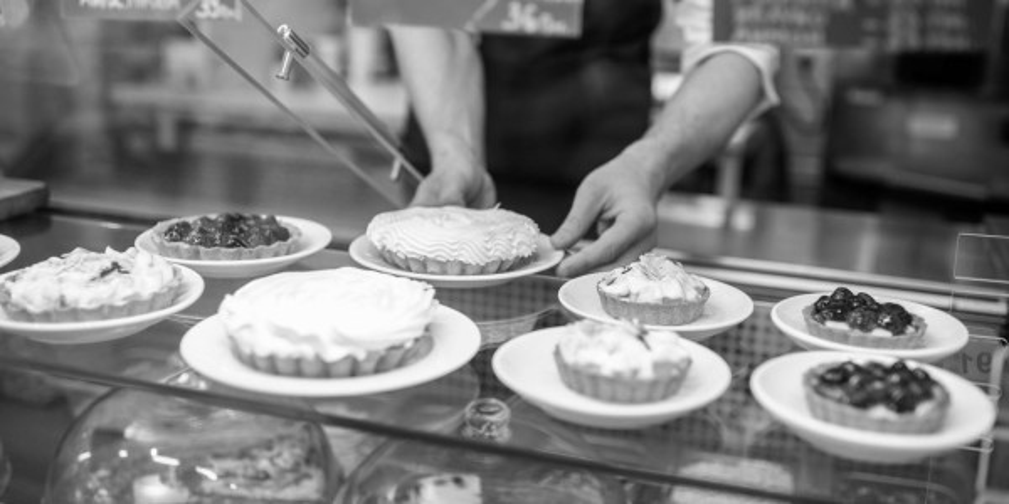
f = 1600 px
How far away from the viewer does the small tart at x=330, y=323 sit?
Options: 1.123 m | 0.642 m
1.123 m
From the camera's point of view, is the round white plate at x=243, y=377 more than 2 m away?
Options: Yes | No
No
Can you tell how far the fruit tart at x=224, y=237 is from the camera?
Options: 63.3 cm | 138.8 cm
138.8 cm
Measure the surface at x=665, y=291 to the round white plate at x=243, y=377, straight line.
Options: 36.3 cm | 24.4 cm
36.3 cm
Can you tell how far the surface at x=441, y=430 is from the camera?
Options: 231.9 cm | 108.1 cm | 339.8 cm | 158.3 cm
108.1 cm
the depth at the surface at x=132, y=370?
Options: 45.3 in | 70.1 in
45.3 in
